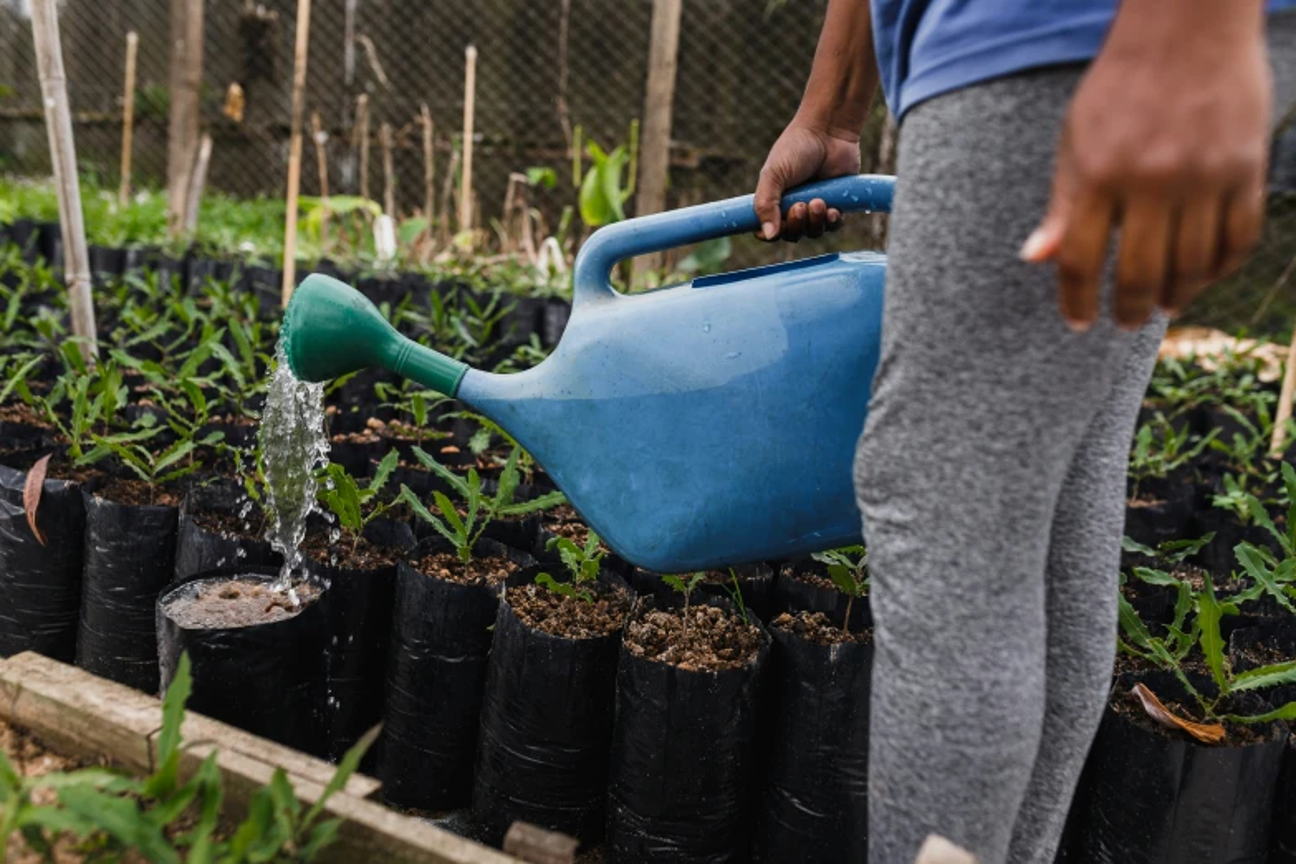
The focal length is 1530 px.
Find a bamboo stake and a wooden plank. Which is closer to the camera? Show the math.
Bamboo stake: at (467, 138), depth ≈ 324.1 cm
Wooden plank: at (265, 753), depth ≈ 106.5 cm
Comparison: 106.5 < 324.1
Closer to the camera: wooden plank
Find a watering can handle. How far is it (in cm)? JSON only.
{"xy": [709, 227], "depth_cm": 113.7}
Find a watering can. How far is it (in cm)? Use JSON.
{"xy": [671, 389], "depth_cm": 107.1}
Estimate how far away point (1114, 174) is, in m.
0.78
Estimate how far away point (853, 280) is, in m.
1.06
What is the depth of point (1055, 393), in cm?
85.9
